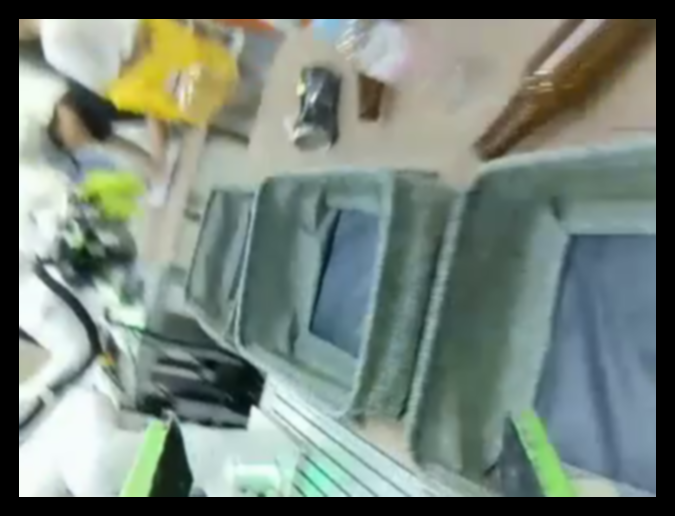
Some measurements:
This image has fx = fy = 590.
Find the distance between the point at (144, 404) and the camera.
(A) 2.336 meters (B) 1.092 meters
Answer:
A
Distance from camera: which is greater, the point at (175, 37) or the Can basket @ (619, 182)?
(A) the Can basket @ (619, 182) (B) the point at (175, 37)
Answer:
B
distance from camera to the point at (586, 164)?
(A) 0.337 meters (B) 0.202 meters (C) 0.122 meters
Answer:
A
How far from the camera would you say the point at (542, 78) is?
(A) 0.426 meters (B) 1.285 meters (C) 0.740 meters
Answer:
A
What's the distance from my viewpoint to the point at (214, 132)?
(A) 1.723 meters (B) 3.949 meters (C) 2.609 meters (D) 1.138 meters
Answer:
C
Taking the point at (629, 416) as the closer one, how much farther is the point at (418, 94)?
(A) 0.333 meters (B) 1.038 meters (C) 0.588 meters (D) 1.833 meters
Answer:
A
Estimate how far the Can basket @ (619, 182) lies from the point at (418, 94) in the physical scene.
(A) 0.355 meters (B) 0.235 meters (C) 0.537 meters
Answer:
A
